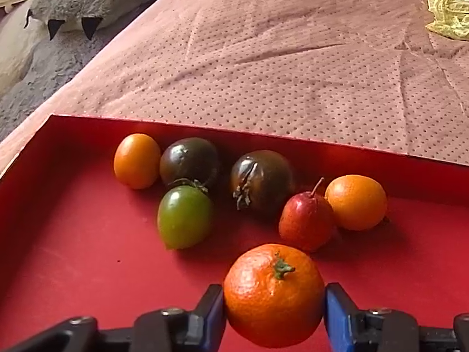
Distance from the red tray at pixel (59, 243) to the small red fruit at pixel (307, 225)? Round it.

about 6in

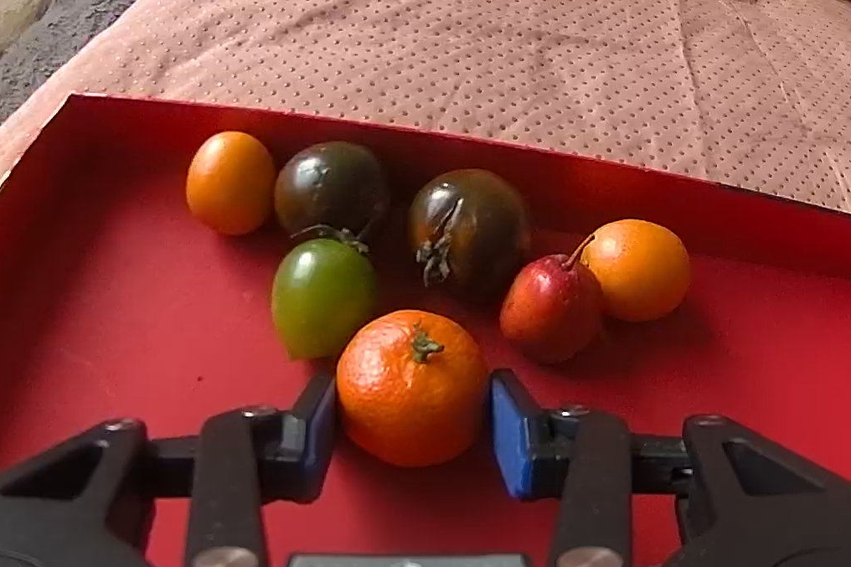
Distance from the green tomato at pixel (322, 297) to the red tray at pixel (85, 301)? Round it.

about 3in

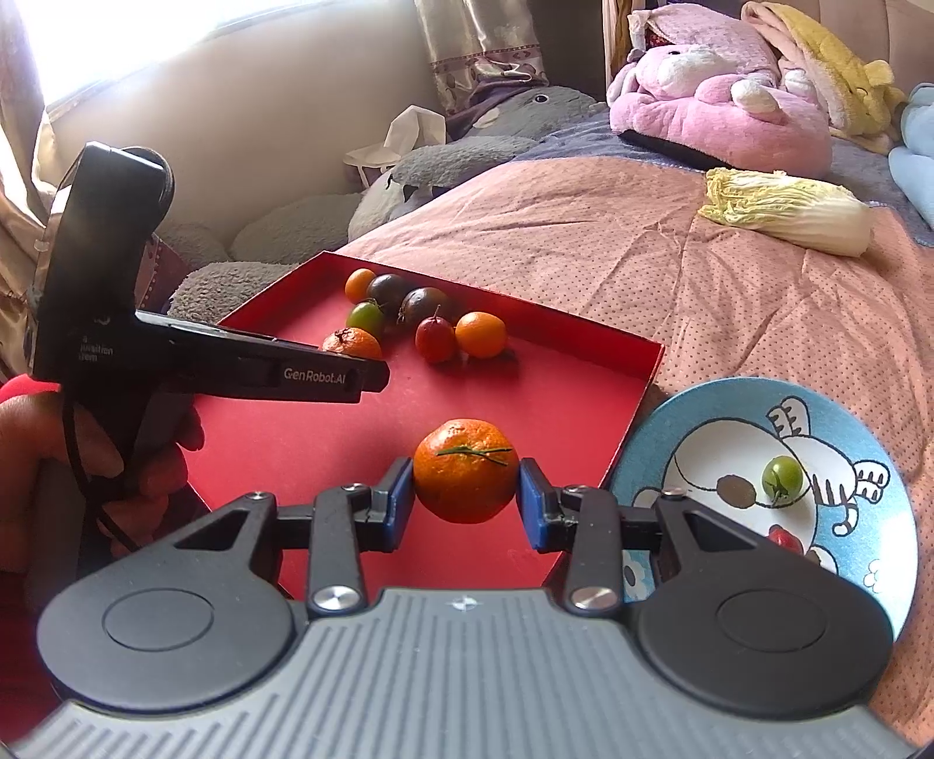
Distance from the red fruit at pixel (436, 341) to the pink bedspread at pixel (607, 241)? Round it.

about 9in

